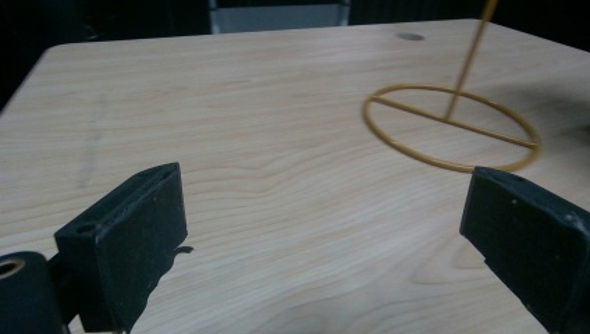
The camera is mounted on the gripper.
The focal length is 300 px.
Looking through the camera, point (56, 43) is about 1165 mm away.
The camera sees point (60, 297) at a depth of 54 mm.
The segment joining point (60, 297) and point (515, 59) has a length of 586 mm.
